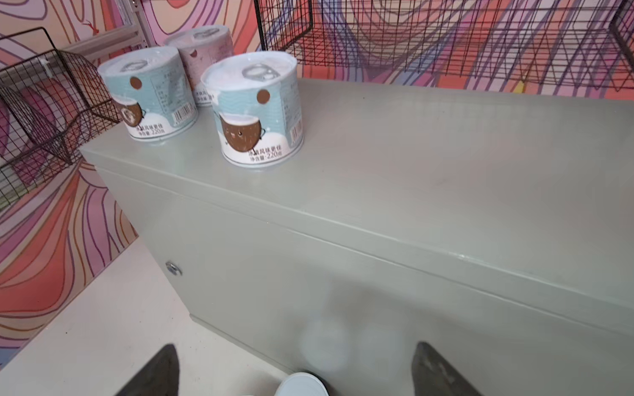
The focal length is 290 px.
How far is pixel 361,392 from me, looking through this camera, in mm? It's 355 millimeters away.
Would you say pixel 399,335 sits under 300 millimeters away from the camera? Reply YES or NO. YES.
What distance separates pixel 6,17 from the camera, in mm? 421 millimeters or so.
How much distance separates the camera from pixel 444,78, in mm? Around 476 millimeters.
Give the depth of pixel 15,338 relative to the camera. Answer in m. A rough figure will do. About 0.52 meters.
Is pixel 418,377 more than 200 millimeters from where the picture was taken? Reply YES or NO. NO.
